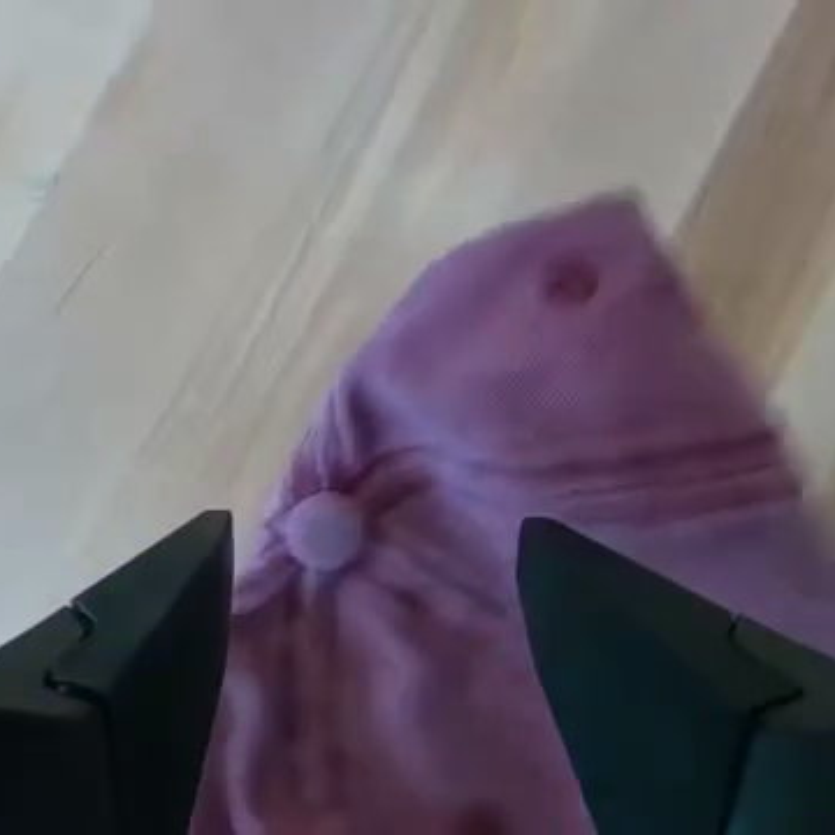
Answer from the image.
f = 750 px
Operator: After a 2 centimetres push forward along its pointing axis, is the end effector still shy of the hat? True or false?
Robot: True.
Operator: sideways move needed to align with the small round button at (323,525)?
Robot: Left: 1.1 centimetres.
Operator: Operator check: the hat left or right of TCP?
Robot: Right.
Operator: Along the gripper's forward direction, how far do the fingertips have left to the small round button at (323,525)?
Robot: 4.5 centimetres.
